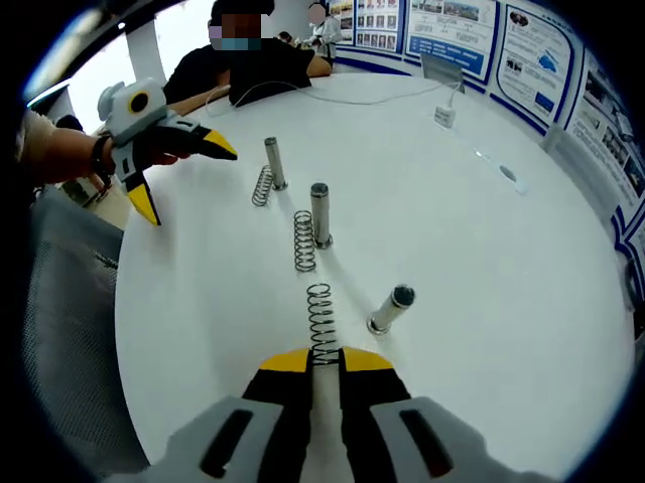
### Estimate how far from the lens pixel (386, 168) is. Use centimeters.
roughly 23.5 centimetres

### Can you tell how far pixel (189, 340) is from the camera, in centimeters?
roughly 12.8 centimetres

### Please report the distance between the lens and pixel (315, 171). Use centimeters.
roughly 23.0 centimetres

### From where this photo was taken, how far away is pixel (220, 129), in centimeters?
roughly 32.8 centimetres

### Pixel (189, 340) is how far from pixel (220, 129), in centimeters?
roughly 37.7 centimetres

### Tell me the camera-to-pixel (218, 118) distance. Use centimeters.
roughly 37.3 centimetres

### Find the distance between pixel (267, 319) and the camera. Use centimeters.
roughly 14.1 centimetres

